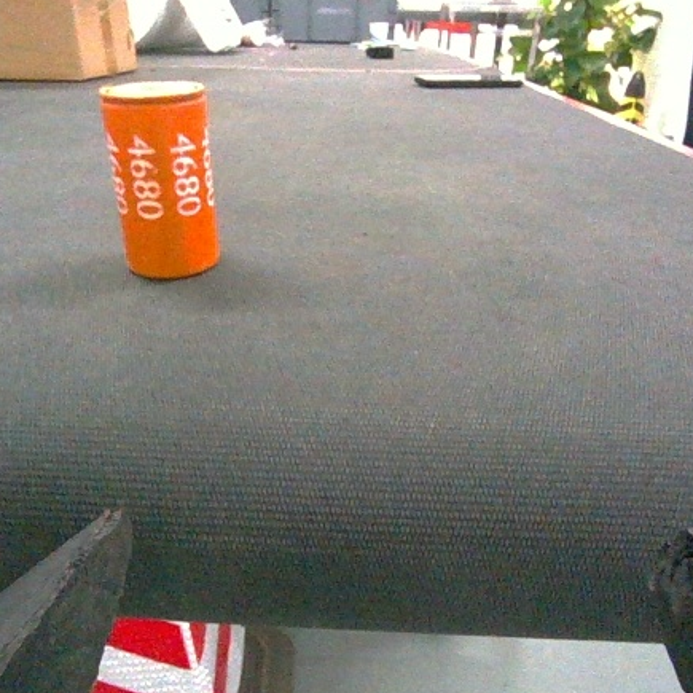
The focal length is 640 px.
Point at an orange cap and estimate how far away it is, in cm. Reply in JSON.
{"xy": [160, 179], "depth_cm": 28.4}
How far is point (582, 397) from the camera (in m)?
0.23
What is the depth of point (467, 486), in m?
0.21
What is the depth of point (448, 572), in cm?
20.6
